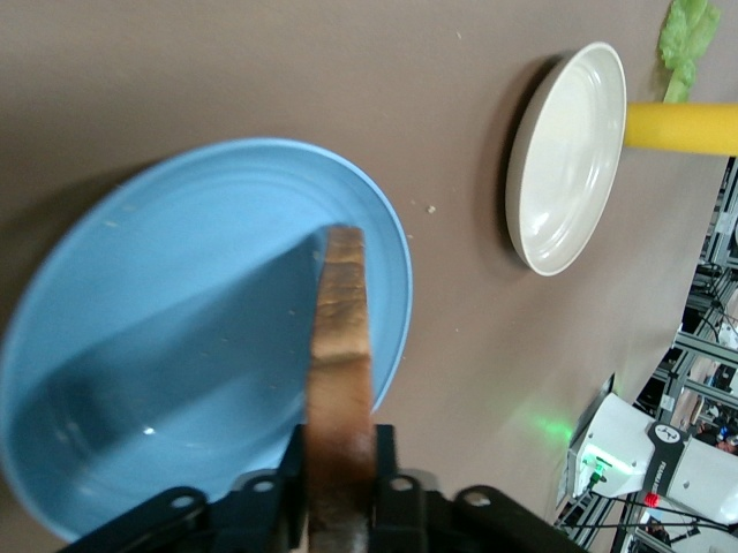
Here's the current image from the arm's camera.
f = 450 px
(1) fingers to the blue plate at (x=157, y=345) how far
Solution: 94 mm.
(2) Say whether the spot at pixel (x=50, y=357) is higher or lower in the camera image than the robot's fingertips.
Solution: Higher.
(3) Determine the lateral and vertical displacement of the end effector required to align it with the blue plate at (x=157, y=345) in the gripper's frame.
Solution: Left by 83 mm; up by 32 mm.
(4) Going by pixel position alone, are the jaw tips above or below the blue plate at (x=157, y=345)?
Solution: Below.
